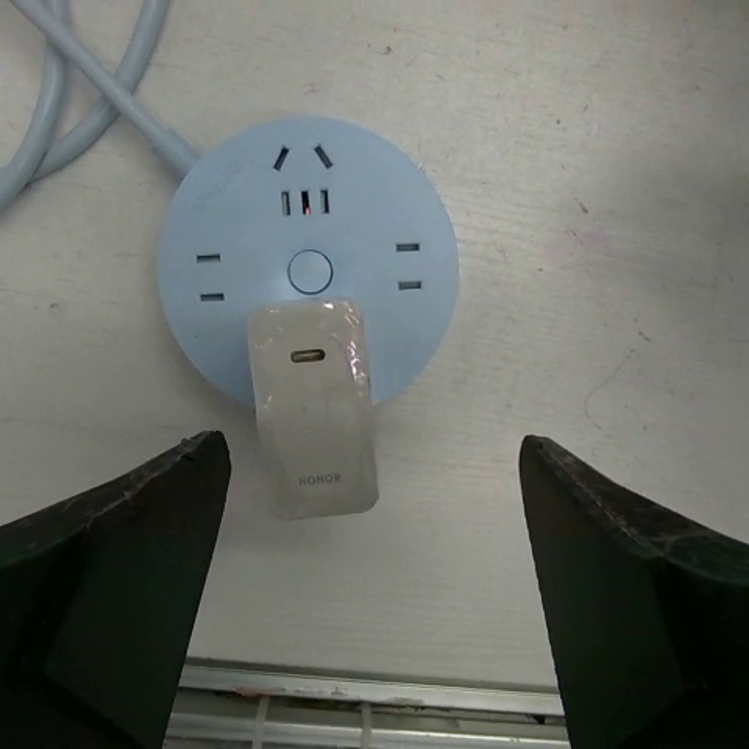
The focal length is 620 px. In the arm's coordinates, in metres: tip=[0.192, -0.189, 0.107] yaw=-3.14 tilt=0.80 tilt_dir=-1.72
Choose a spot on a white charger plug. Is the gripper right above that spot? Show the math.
White charger plug: at (312, 403)
Going straight down, the gripper lands at: (368, 443)
Offset right in the picture ~ -0.014 m
Offset up in the picture ~ 0.010 m
Picture right, in the arm's axes = (cos(yaw), sin(yaw)) = (cos(-3.14), sin(-3.14)) = (-1.000, -0.002)
Picture up, in the arm's axes = (-sin(yaw), cos(yaw)) = (0.002, -1.000)
Move = offset right * picture right + offset up * picture up = -0.014 * (-1.000, -0.002) + 0.010 * (0.002, -1.000) = (0.014, -0.010) m
Goal = tip + move = (0.192, -0.189) + (0.014, -0.010) = (0.206, -0.199) m
Distance to move = sqrt(0.014**2 + (-0.010)**2) = 0.017 m
Lined up (within 0.02 m)? 0.017 < 0.02, so yes
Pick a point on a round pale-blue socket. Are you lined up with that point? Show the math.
Round pale-blue socket: at (375, 250)
Going straight down, the gripper lands at: (368, 443)
Offset right in the picture ~ 0.008 m
Offset up in the picture ~ 0.054 m
Picture right, in the arm's axes = (cos(yaw), sin(yaw)) = (cos(-3.14), sin(-3.14)) = (-1.000, -0.002)
Picture up, in the arm's axes = (-sin(yaw), cos(yaw)) = (0.002, -1.000)
Move = offset right * picture right + offset up * picture up = 0.008 * (-1.000, -0.002) + 0.054 * (0.002, -1.000) = (-0.008, -0.054) m
Goal = tip + move = (0.192, -0.189) + (-0.008, -0.054) = (0.184, -0.243) m
Distance to move = sqrt((-0.008)**2 + (-0.054)**2) = 0.055 m
Lined up (within 0.02 m)? 0.055 >= 0.02, so no
